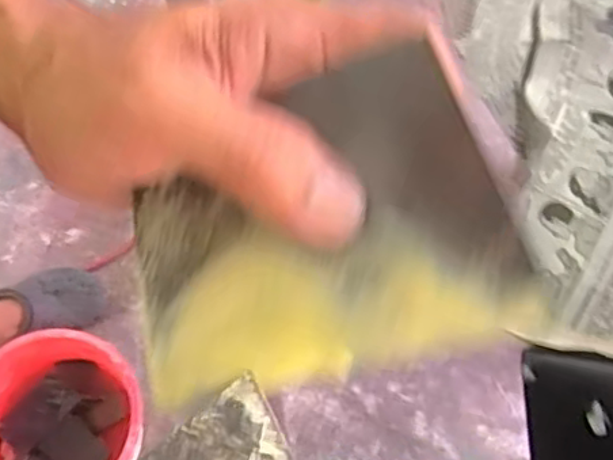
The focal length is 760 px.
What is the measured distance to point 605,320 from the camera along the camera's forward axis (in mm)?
324

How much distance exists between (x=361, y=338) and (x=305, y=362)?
0.019 metres

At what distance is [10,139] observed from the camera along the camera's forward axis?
1428 millimetres

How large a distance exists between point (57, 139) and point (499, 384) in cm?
123.0

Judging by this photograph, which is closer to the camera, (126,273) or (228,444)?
(228,444)

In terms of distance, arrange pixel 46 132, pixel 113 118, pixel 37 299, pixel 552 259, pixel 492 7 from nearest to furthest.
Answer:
pixel 113 118 < pixel 46 132 < pixel 552 259 < pixel 492 7 < pixel 37 299

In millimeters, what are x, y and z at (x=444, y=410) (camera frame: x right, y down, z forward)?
(230, 302, 1289)

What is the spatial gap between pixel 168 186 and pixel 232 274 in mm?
35

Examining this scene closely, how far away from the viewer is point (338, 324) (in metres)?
0.214

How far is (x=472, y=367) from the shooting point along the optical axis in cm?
134.1

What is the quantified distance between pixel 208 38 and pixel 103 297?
3.818ft

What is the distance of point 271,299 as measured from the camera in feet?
0.728

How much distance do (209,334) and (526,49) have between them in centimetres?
21.1

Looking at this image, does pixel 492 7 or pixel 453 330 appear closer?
pixel 453 330

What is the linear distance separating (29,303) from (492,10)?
105.5 cm

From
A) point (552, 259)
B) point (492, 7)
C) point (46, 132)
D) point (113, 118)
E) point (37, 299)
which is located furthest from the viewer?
point (37, 299)

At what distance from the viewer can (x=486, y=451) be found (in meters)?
1.287

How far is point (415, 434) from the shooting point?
4.153 feet

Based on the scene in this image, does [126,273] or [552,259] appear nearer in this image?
[552,259]

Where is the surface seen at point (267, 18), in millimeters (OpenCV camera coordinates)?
(-11, -61, 217)

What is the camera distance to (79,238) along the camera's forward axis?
1378 mm

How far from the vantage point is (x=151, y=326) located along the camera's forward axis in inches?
9.31

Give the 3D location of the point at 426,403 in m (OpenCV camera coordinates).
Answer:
(0.202, 0.293, 1.298)
